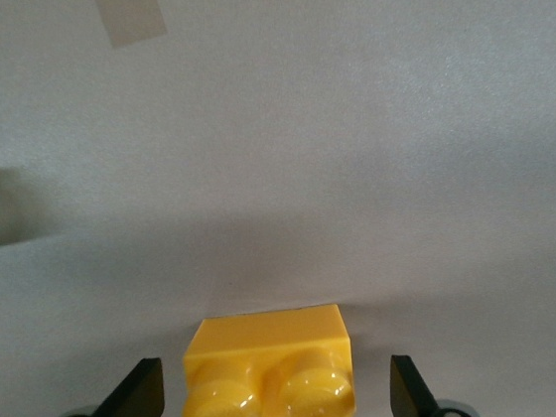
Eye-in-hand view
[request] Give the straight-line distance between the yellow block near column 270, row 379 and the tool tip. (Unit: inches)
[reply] 0.9 inches.
